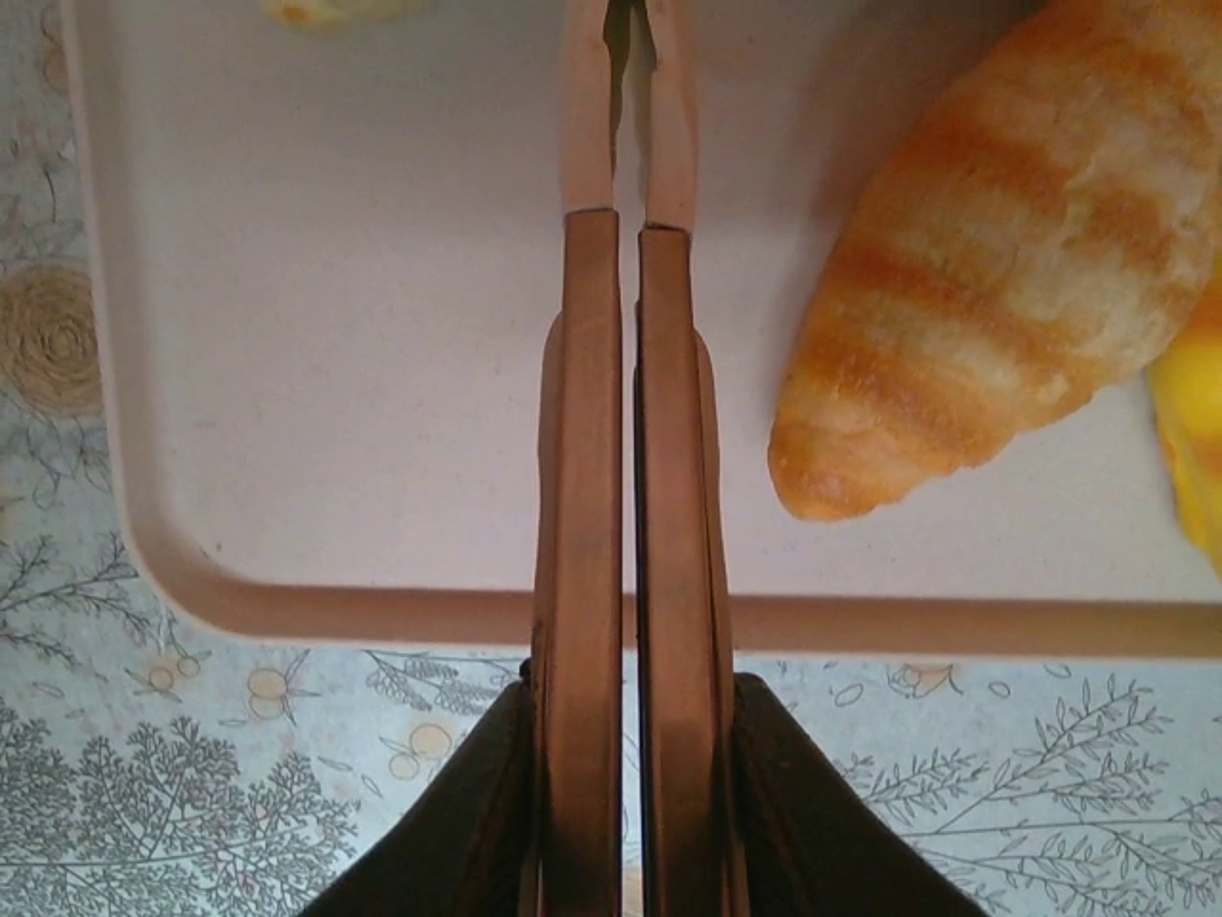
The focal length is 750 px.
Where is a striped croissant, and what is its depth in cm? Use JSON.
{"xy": [1012, 287], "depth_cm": 13.4}
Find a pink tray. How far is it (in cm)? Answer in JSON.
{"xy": [344, 383], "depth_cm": 18.5}
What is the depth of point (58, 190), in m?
0.183
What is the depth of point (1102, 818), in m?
0.199
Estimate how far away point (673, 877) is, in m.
0.072
